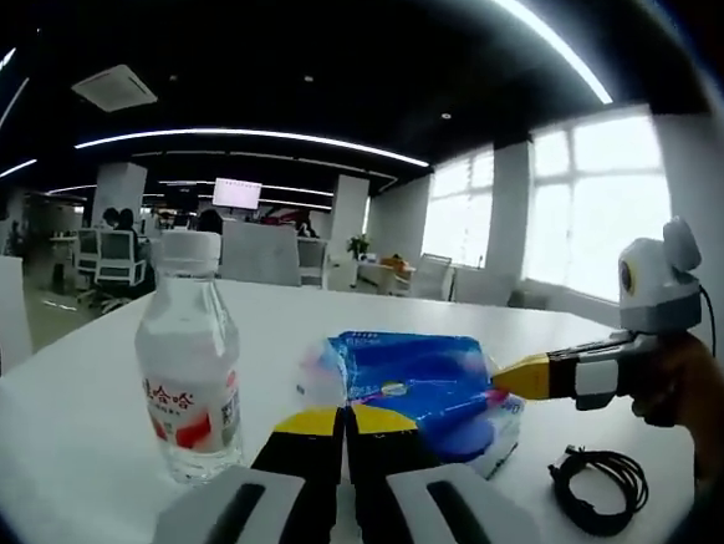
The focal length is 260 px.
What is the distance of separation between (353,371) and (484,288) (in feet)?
6.27

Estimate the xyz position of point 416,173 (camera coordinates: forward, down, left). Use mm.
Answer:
(5223, -2070, -1148)

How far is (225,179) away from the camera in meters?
2.87

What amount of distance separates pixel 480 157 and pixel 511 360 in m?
3.71

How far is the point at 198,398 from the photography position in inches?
3.77

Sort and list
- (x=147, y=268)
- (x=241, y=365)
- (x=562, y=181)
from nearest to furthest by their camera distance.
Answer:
1. (x=241, y=365)
2. (x=562, y=181)
3. (x=147, y=268)

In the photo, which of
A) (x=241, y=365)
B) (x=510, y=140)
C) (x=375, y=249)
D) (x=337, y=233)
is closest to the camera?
(x=241, y=365)

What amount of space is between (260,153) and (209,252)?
225.96 inches

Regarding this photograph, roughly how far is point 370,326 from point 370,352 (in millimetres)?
475

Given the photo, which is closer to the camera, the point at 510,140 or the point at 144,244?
the point at 144,244

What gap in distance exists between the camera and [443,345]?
0.18m

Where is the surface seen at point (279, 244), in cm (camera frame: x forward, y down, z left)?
(140.4, -15.3, 45.5)

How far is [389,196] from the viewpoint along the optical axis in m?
6.06

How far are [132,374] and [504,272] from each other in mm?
3196

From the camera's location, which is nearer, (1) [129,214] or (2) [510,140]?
(1) [129,214]

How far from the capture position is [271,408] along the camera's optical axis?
24.5 centimetres

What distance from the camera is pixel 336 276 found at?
314.8cm

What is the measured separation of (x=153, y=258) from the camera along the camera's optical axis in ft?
8.53

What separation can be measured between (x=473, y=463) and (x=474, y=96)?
329.0 centimetres

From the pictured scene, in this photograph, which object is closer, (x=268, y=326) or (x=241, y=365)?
(x=241, y=365)

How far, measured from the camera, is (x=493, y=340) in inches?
24.37

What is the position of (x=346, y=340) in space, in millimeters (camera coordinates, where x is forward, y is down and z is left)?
(146, 39, 9)

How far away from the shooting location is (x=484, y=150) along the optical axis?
325.5cm
